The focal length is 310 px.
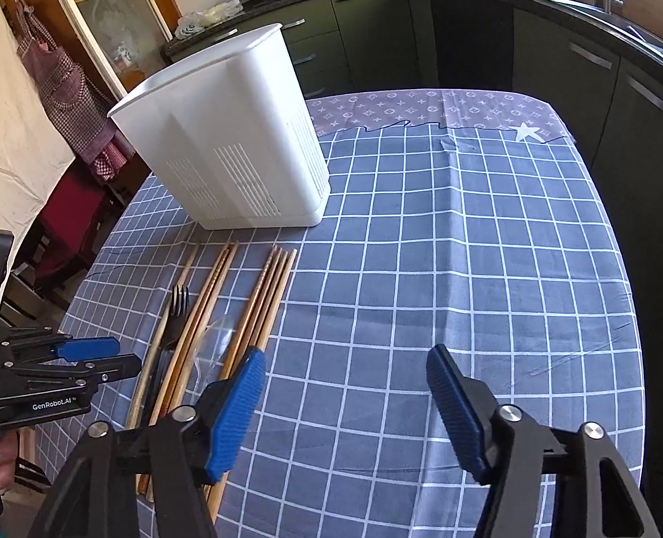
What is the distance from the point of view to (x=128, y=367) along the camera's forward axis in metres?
0.197

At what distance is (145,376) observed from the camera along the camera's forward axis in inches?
8.76

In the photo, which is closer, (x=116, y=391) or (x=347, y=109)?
(x=116, y=391)

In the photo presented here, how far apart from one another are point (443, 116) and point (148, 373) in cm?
39.9

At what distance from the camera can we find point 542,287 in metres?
0.180

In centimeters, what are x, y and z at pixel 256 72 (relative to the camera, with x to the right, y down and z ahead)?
(-4.3, -11.1, 14.7)

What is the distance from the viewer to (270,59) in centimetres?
15.0

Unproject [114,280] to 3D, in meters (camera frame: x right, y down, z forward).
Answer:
(-0.264, 0.013, 0.311)

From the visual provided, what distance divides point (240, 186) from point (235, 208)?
0.032 m

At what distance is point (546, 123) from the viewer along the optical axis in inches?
10.62

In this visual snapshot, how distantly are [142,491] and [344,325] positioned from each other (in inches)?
8.33

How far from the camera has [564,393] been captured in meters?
0.139

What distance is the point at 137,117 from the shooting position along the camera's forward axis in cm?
17.4

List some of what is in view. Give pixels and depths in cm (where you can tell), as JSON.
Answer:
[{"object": "black plastic fork", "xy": [176, 311], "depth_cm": 25.1}, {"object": "white slotted utensil holder", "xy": [232, 145], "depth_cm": 19.2}, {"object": "clear plastic spoon", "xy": [217, 337]}]

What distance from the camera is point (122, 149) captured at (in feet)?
3.489

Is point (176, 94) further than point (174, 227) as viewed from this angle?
No

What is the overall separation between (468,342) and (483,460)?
12.8 cm

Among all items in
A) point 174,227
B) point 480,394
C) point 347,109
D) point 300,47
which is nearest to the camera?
point 480,394
